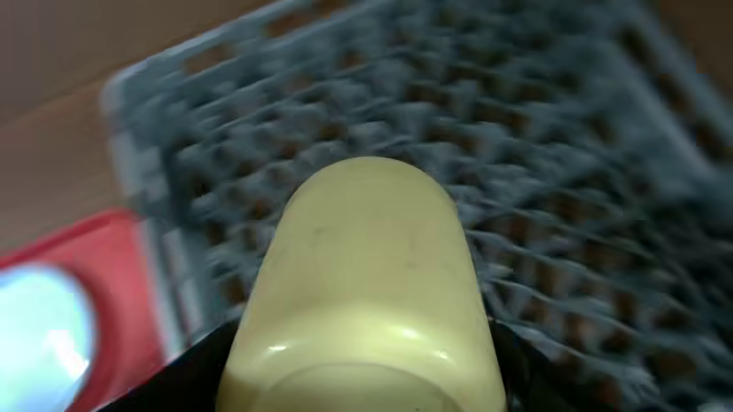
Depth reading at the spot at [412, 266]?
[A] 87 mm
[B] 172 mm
A
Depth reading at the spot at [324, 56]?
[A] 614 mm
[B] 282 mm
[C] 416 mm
C
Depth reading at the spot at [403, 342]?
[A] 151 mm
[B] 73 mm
B
